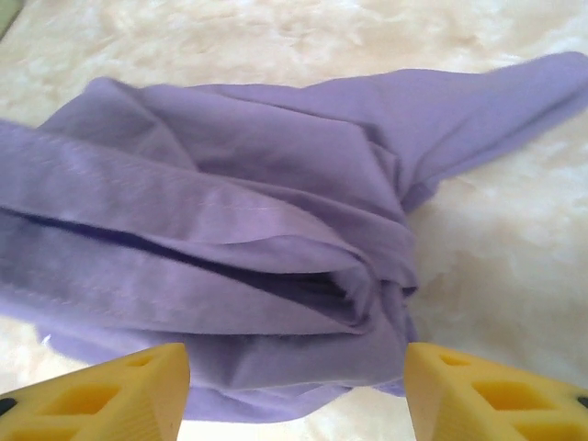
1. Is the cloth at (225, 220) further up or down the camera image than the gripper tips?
Up.
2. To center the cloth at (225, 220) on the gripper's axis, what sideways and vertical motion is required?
Left: 25 millimetres, up: 17 millimetres.
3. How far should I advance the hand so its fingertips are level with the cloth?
49 millimetres.
